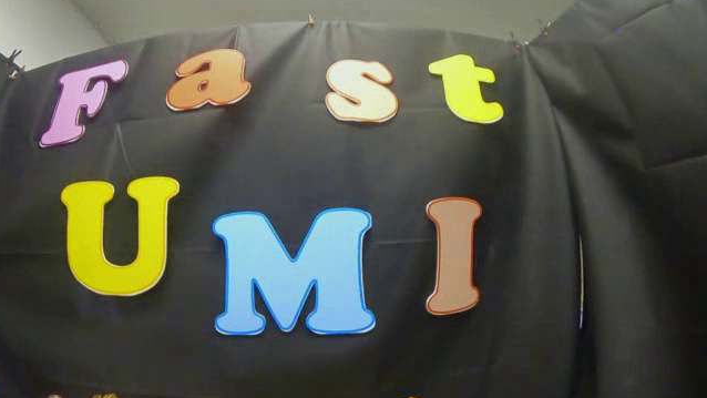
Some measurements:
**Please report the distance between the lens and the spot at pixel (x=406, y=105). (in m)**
0.911 metres

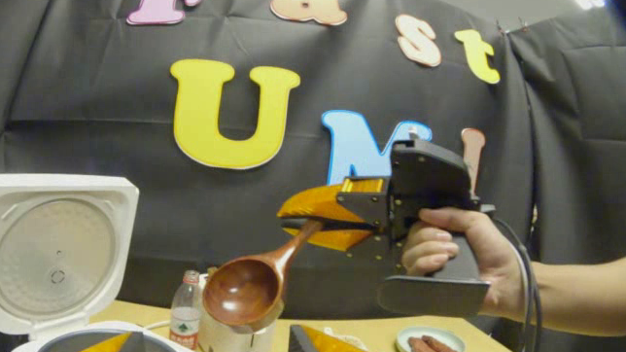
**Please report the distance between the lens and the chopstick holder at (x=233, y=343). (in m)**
0.532 metres

